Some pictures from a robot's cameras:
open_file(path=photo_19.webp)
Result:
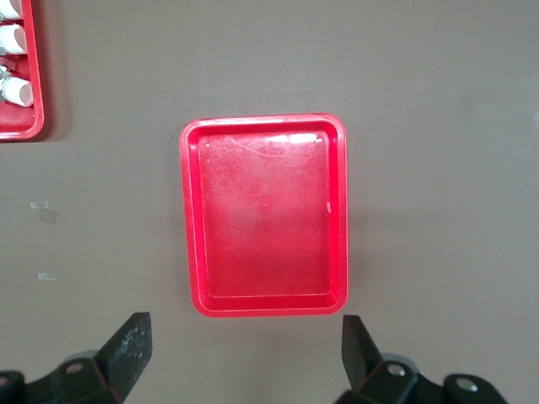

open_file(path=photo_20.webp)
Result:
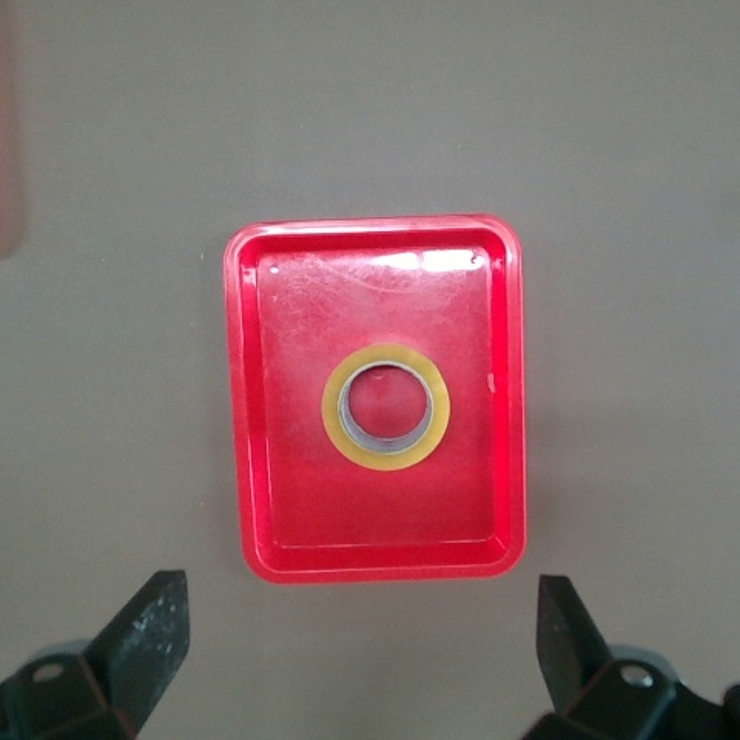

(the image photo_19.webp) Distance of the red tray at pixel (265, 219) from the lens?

22.3in

